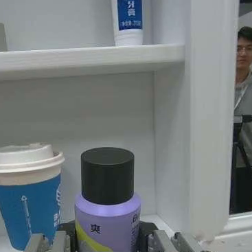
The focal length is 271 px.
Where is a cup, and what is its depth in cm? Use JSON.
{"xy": [24, 194], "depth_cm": 27.1}
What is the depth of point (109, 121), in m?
0.355
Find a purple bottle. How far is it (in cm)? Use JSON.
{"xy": [106, 205], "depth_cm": 17.1}
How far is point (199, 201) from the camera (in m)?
0.277
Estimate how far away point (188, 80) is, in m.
0.258
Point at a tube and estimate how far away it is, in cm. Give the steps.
Pixel: (127, 19)
Edges: (113, 22), (142, 21)
Apparent size = sqrt((142 - 113)**2 + (22 - 21)**2) = 29 px
Real size ~ 3.1 cm
Depth = focal length * real size / apparent size = 271 * 3.1 / 29 = 29.0 cm
